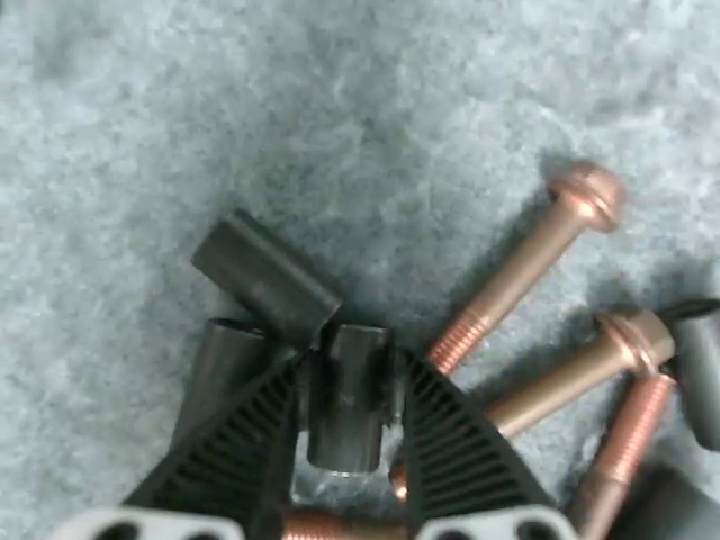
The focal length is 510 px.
**Question:** Is the point at <198, 456> less than 4.9 cm out from the lens?
**Answer:** nope

**Question:** quick q: the point at <587, 151> under 6 cm from the cam?
**Answer:** nope

**Question:** Please estimate how far the point at <573, 253> lies from the point at <587, 151>. Report lengths in cm. Digits only.
**Answer:** 2.6

**Question:** Straight-line distance, the point at <88, 430> to the point at <86, 84> (cm)? Digits only.
**Answer:** 8.7

**Question:** What is the direct line distance between the point at <198, 456> and the point at <455, 52> (cm)? Digits only.
**Answer:** 10.7

**Question:** what depth is the point at <88, 430> at
Report lengths in cm. Digits only.
**Answer:** 13.1

**Question:** Estimate the camera's range to the point at <86, 84>. Report lengths in cm. Digits only.
**Answer:** 12.4

